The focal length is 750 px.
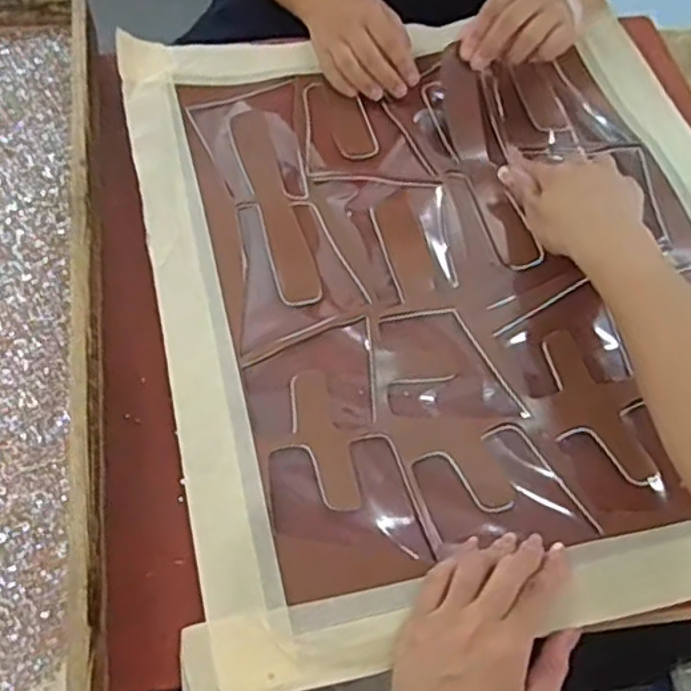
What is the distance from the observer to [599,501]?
1.662ft

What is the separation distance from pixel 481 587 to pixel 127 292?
1.126 feet

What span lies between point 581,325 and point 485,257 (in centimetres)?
9.4

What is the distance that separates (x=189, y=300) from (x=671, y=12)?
1.164 m

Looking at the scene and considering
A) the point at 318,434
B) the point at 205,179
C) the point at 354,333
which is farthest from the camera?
the point at 205,179

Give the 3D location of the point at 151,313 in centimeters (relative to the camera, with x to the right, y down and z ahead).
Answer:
(-14.7, -2.2, 57.0)

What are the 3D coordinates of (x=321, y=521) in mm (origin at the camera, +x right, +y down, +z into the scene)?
(-16, 117, 489)

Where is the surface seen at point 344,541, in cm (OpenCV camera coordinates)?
(-0.1, 12.9, 48.4)

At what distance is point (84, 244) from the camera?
553 mm

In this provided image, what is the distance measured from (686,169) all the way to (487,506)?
0.365m

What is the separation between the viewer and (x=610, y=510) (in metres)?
0.503

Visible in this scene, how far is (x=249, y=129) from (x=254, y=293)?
0.607 ft

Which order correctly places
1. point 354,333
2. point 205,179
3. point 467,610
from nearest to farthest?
1. point 467,610
2. point 354,333
3. point 205,179

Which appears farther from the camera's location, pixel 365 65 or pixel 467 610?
pixel 365 65

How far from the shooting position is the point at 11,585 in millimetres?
444

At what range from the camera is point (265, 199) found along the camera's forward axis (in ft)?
2.120

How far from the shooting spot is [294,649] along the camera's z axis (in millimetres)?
445

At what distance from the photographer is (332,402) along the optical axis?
21.25 inches

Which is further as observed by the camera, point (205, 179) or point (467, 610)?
point (205, 179)

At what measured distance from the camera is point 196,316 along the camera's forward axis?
0.573m

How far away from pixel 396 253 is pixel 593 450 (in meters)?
0.218

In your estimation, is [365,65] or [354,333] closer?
[354,333]

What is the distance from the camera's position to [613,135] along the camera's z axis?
2.297 feet
